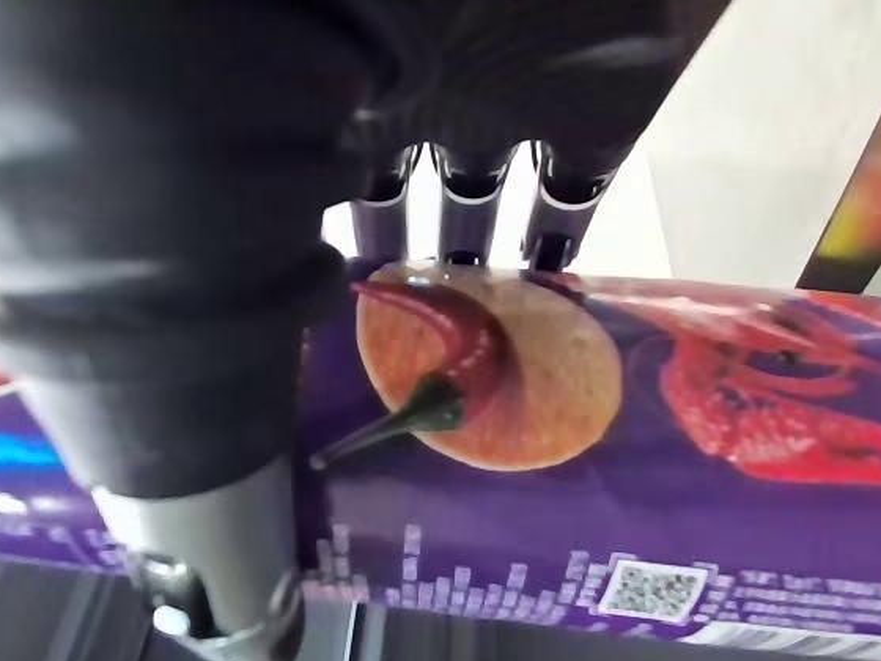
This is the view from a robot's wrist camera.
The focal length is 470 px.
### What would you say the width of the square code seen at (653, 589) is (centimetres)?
1.6 cm.

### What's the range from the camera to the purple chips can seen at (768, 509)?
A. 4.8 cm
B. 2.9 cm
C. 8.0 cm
C

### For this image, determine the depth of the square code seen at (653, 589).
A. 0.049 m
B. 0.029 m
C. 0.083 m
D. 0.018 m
C

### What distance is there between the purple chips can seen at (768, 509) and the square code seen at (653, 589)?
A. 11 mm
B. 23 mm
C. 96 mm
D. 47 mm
B

